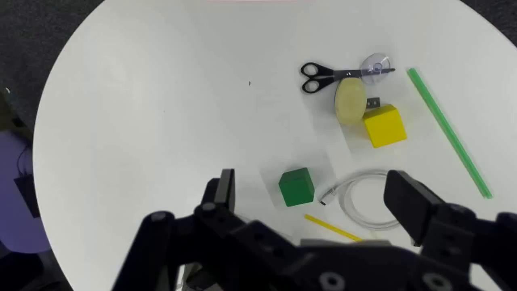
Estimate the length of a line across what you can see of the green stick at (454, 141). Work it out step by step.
Real size ≈ 25.4 cm
Edge pixels: (410, 69), (489, 198)
Apparent size = √((489 - 410)² + (198 - 69)²) = 151 px
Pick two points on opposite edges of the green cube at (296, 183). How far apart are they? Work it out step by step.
Real size ≈ 6.4 cm
Edge pixels: (293, 170), (301, 204)
Apparent size = √((301 - 293)² + (204 - 170)²) = 35 px
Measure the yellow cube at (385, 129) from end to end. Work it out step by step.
Real size ≈ 5.8 cm
Edge pixels: (378, 108), (390, 144)
Apparent size = √((390 - 378)² + (144 - 108)²) = 38 px
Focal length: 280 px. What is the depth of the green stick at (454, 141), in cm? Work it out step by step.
Depth = focal length · real size / apparent size = 280 · 25.4 / 151 = 47.1 cm
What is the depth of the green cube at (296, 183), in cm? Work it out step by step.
Depth = focal length · real size / apparent size = 280 · 6.4 / 35 = 51.2 cm
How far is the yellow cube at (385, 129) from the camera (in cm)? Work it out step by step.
Depth = focal length · real size / apparent size = 280 · 5.8 / 38 = 42.7 cm
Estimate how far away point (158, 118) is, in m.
0.578
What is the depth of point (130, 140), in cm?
61.4
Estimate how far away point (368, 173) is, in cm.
49.8
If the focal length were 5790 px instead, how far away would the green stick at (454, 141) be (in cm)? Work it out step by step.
Depth = focal length · real size / apparent size = 5790 · 25.4 / 151 = 973.9 cm
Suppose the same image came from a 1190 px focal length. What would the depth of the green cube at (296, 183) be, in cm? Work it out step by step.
Depth = focal length · real size / apparent size = 1190 · 6.4 / 35 = 217.6 cm
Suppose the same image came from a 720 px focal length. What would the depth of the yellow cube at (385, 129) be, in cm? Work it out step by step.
Depth = focal length · real size / apparent size = 720 · 5.8 / 38 = 109.9 cm
